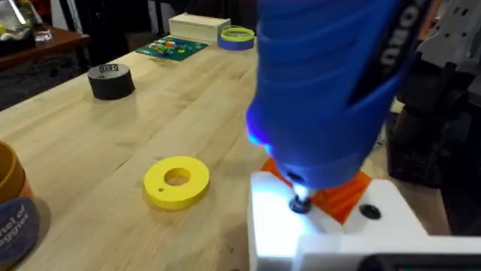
### Please work out how wide the black tape roll is.
It's about 0.083 m across.

### Could you estimate how far the black tape roll is from the camera?
I'd estimate 0.568 m.

